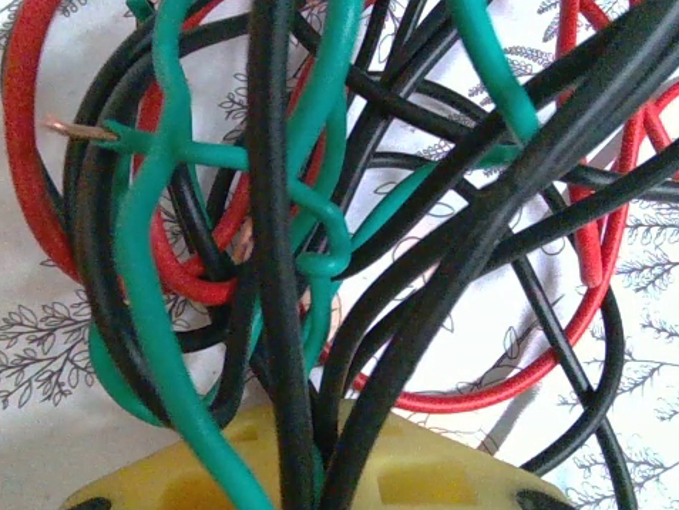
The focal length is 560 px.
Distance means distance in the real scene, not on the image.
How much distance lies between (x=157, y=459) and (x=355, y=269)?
0.04 meters

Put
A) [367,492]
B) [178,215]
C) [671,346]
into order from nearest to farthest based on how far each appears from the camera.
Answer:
[367,492] < [178,215] < [671,346]

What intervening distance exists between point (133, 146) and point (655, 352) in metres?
0.11

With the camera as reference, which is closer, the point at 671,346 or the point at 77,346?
the point at 77,346

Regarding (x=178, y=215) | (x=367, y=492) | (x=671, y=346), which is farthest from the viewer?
(x=671, y=346)

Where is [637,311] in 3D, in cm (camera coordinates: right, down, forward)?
(6.3, 1.2, 12.2)

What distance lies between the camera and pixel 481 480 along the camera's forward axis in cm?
7.1

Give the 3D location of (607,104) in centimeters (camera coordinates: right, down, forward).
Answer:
(2.2, -1.2, 4.7)

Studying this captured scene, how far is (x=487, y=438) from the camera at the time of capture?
108mm

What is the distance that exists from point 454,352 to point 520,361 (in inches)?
0.55

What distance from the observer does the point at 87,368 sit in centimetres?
9.2

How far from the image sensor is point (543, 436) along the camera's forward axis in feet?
0.36

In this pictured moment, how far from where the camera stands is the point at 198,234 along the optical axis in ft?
0.29

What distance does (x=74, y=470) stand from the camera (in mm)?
88

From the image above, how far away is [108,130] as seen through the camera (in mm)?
76

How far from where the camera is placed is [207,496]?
7.3cm

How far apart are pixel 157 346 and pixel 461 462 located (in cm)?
4.5

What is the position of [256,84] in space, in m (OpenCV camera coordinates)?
(-0.007, -0.014, 0.046)

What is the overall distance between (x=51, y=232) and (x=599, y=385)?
10.0cm

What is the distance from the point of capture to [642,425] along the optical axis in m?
0.12

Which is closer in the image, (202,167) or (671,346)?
(202,167)
